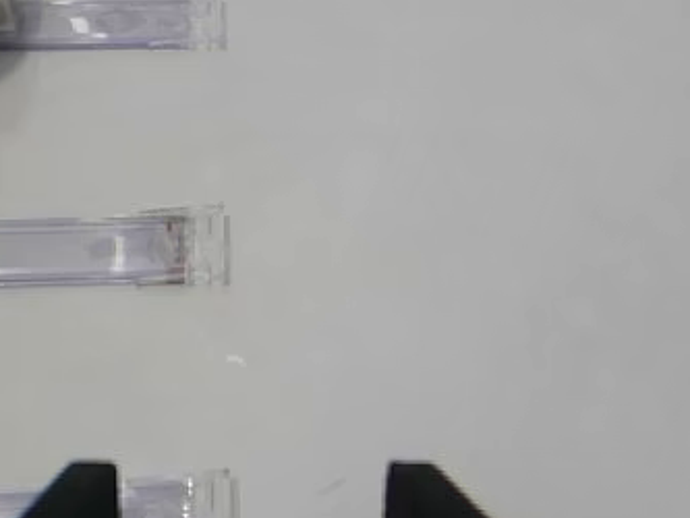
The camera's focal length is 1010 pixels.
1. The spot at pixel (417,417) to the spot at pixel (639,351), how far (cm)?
9 centimeters
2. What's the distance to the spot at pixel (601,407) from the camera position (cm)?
38 centimeters
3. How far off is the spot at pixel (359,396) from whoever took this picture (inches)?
15 inches
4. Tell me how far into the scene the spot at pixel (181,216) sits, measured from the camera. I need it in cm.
43 centimeters
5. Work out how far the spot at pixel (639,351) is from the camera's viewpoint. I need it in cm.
40 centimeters
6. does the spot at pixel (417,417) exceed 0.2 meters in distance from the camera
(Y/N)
Y
